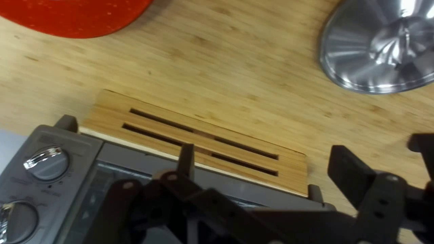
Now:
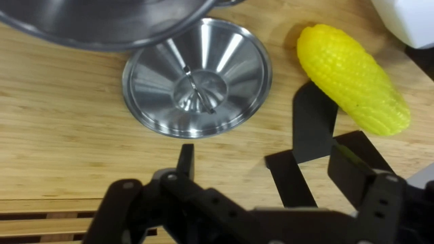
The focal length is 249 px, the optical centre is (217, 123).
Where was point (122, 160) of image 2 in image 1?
[275, 99]
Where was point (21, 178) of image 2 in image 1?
[191, 94]
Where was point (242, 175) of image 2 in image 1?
[374, 148]
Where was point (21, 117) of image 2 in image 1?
[225, 37]
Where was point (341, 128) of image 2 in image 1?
out of view
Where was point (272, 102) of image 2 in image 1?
out of view
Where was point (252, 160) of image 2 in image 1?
[397, 133]
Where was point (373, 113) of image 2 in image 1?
out of view
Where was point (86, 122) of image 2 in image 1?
[271, 54]
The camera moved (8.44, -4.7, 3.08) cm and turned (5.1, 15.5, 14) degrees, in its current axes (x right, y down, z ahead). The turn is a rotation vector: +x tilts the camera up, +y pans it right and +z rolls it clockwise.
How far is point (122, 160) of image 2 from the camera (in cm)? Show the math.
Same point in image 1: (275, 99)
Lens distortion: small
Without the rotation = (275, 99) rotated by (-5.1, -15.5, -14) degrees = (202, 117)
Parallax in x = 202 − 122 = 80 px
Pixels from centre = 202 − 217 = -15 px
Depth = (focal length × move right − pixels from centre × move ahead) ÷ parallax = (249 × 8.44 − (-15) × 3.08) ÷ 80 = (2101.56 − (-46.2)) ÷ 80 = 2147.76 ÷ 80 = 26.8 cm
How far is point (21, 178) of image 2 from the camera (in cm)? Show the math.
Same point in image 1: (191, 94)
Lens distortion: small
Without the rotation = (191, 94) rotated by (-5.1, -15.5, -14) degrees = (116, 131)
Parallax in x = 116 − 21 = 95 px
Pixels from centre = 116 − 217 = -101 px
Depth = (focal length × move right − pixels from centre × move ahead) ÷ parallax = (249 × 8.44 − (-101) × 3.08) ÷ 95 = (2101.56 − (-311.08)) ÷ 95 = 2412.64 ÷ 95 = 25.4 cm
